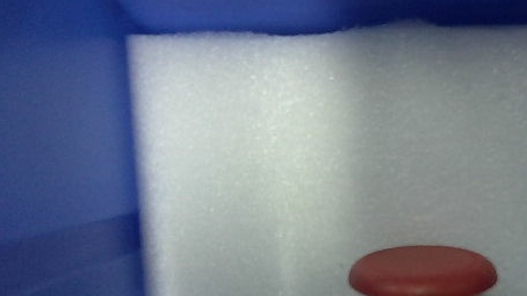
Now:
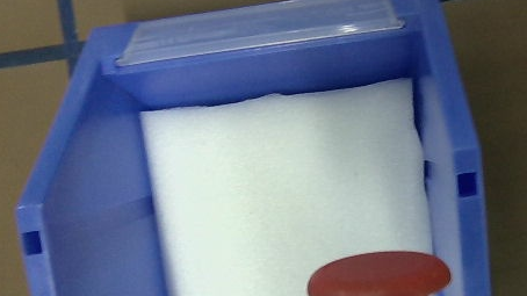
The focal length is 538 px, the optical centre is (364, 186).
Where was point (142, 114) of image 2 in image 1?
[131, 38]
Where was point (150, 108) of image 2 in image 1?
[150, 30]
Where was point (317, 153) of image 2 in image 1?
[493, 152]
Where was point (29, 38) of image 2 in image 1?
out of view
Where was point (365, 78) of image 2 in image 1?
out of view
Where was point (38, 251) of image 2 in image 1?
out of view
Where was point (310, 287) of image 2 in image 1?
moved
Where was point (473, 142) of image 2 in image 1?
out of view
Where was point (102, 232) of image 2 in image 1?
out of view
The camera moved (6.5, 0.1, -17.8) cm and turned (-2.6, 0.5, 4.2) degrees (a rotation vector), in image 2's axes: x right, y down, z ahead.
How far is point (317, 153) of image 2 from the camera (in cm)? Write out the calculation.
In image 1: (493, 152)
Lens distortion: small
Without the rotation = (493, 152) rotated by (2.6, -0.5, -4.2) degrees = (485, 118)
Parallax in x = 485 - 317 = 168 px
Pixels from centre = 485 - 364 = 121 px
Depth = (focal length · move right - pixels from centre · move ahead) / parallax = (538 · 6.5 - 121 · (-17.8)) / 168 = (3497 - (-2153.8)) / 168 = 5650.8 / 168 = 33.6 cm
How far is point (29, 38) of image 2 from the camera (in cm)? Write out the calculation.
In image 1: out of view, so can't triangulate
Depth by eye ≈ 35.9 cm
